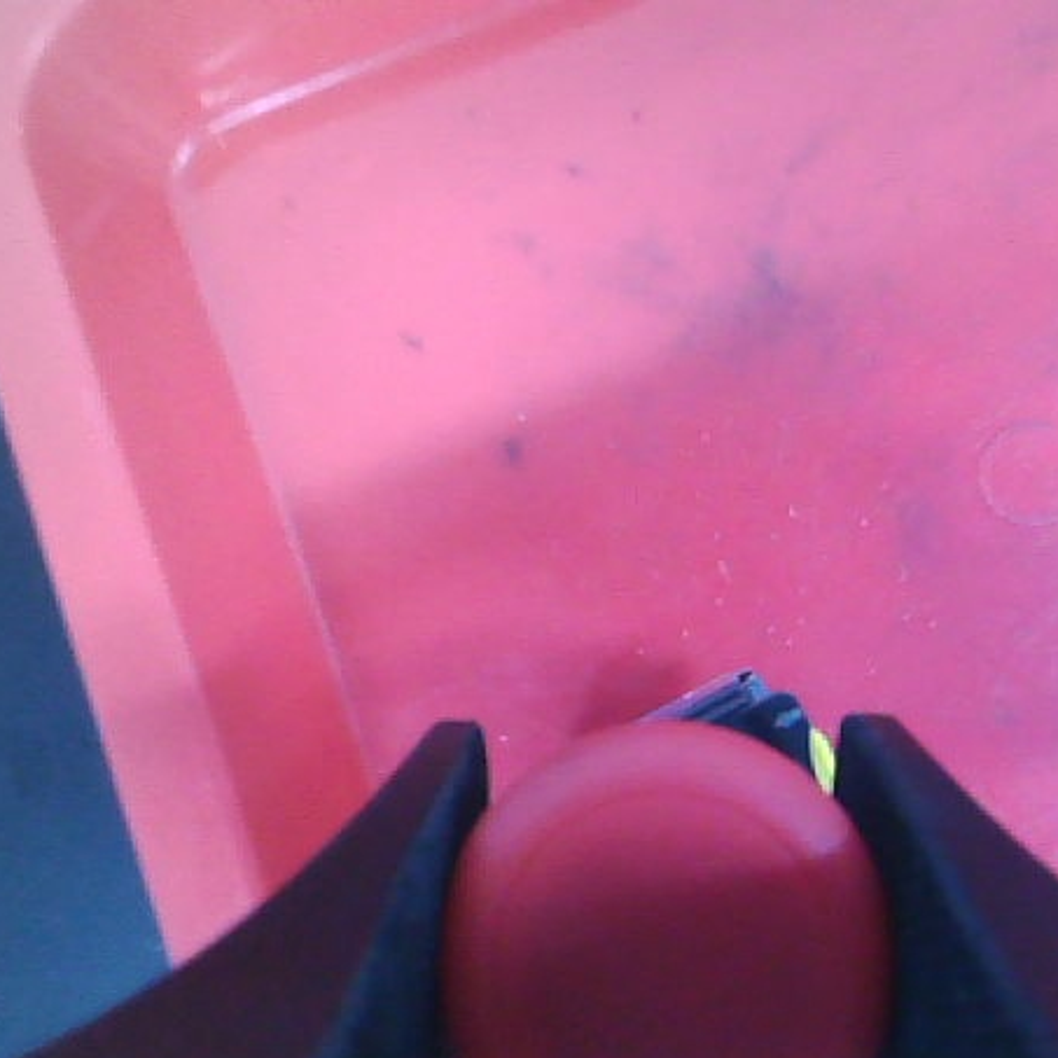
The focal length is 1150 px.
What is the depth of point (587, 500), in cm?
19.5
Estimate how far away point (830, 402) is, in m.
0.196
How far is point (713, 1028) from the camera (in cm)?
9.4
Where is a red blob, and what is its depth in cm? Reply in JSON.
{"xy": [666, 928], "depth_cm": 9.6}
